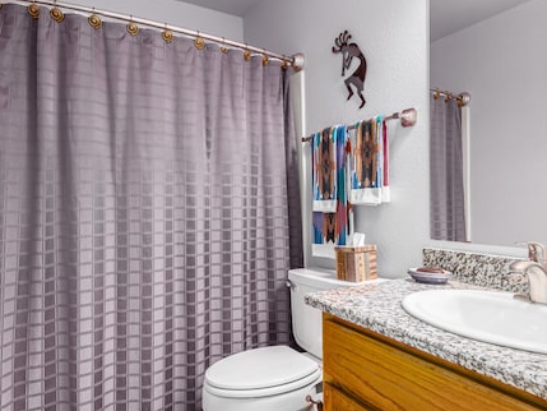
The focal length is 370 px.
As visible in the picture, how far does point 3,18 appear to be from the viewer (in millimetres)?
1390

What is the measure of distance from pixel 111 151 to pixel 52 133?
23 centimetres

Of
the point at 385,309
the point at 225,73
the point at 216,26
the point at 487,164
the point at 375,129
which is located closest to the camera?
the point at 385,309

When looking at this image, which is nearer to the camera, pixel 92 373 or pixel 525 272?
pixel 525 272

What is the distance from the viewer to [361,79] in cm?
163

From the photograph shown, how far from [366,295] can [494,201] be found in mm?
539

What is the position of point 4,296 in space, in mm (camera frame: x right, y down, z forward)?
(-991, 335, 1353)

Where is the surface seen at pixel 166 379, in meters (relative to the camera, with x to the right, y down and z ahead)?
(-0.49, 0.79, 1.69)

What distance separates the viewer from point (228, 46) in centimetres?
189

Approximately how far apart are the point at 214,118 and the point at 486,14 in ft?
3.87

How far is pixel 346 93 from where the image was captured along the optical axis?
68.4 inches

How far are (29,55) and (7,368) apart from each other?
1198 millimetres

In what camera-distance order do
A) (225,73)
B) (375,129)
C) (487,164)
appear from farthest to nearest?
(225,73), (375,129), (487,164)

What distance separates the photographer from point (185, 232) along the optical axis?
1730 millimetres

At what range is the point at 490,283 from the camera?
3.75 ft

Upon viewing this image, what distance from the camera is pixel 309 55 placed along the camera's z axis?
1.98m

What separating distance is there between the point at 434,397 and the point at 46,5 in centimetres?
185

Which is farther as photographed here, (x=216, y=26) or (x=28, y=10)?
(x=216, y=26)

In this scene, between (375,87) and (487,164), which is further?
(375,87)

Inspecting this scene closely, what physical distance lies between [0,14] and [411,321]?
1.77 m

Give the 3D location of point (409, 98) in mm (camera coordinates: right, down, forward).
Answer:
(527, -413, 1420)

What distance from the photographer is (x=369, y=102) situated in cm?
161

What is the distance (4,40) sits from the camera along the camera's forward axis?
4.55ft
